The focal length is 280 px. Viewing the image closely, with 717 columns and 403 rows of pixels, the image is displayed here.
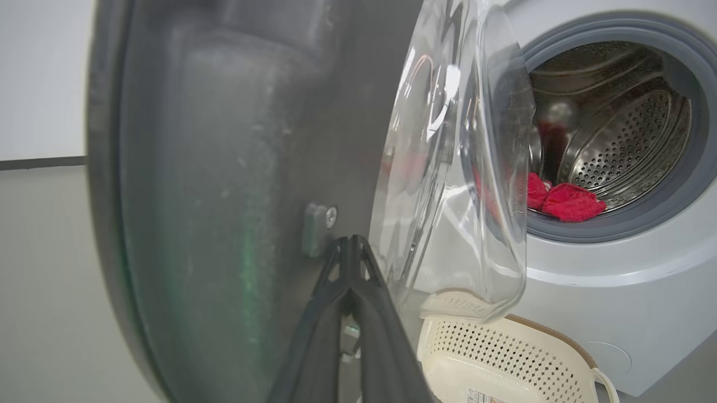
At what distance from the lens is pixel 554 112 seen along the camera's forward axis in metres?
0.60

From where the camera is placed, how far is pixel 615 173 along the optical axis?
1.911 feet

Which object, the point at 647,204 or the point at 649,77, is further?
the point at 649,77

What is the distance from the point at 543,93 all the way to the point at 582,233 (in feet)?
1.08

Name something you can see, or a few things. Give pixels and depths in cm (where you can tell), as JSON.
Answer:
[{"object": "small latch", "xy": [316, 224]}, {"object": "clothes", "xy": [566, 201], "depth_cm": 46.9}, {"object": "door", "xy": [196, 167]}]

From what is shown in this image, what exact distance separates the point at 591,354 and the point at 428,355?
29.3cm

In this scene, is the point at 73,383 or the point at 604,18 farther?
the point at 73,383

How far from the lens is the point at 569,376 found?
0.44m

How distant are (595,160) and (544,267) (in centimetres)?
32.1

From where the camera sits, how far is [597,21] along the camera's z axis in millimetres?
313

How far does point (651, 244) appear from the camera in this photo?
0.39 meters

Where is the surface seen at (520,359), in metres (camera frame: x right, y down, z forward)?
(0.306, 0.306, 0.505)

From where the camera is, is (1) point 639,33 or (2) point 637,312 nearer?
(1) point 639,33

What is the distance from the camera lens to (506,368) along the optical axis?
0.52 m

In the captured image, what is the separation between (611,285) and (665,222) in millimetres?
121

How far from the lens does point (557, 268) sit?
1.512 feet

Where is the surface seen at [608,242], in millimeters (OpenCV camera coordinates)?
(390, 72, 413)

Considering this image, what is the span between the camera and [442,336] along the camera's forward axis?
1.766ft
